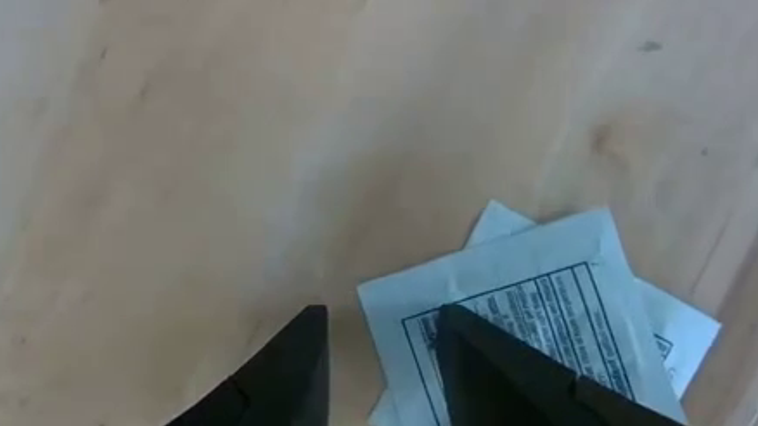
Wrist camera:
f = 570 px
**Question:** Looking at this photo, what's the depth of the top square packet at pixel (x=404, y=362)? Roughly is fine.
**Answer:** about 0.11 metres

